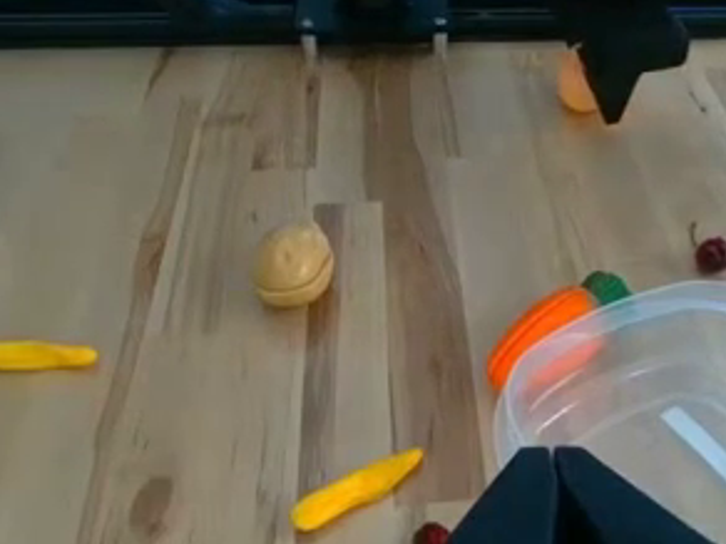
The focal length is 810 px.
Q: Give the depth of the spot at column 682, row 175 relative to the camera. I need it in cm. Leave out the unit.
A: 54.4
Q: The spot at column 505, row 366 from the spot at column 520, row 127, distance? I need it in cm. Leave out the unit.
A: 24.7
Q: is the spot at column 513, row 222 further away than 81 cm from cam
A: No
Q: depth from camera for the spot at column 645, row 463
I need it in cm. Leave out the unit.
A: 36.4
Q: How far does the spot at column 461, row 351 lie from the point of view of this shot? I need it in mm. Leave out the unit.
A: 428
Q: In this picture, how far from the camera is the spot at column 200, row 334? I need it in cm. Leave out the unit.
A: 45.0
